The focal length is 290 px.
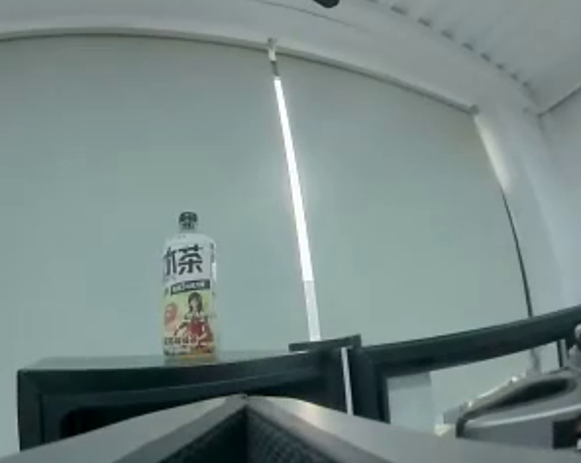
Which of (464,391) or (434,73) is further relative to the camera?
(434,73)

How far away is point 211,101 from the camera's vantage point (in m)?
1.623

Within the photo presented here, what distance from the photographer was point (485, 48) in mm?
2512

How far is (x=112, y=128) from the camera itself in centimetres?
131.8

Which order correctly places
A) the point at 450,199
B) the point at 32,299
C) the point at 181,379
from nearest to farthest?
the point at 181,379 < the point at 32,299 < the point at 450,199

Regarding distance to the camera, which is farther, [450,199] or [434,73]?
[434,73]

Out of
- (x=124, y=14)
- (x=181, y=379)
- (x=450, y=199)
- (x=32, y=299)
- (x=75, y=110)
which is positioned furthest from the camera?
(x=450, y=199)

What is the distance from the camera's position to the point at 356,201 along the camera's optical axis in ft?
5.794

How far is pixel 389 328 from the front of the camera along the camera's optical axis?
1.550 meters

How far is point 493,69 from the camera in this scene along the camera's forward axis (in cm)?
272.4

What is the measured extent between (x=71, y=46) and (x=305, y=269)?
1.995 meters

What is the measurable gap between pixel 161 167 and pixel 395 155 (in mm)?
1580

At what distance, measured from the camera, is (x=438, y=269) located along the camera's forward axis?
6.120ft

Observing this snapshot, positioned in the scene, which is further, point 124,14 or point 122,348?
point 124,14

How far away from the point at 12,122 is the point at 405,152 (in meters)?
2.514

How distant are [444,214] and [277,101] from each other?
4.634 ft

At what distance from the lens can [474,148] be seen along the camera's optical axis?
2.669 meters

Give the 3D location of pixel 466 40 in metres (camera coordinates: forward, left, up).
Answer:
(2.448, -1.737, 1.830)

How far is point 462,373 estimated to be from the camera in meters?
1.664

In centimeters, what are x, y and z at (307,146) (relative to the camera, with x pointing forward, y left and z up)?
(176.9, -10.7, 51.6)

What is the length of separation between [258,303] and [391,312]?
2.537ft

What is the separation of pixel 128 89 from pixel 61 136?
474mm

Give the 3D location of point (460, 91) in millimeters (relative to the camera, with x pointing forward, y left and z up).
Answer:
(2795, -1787, 1448)
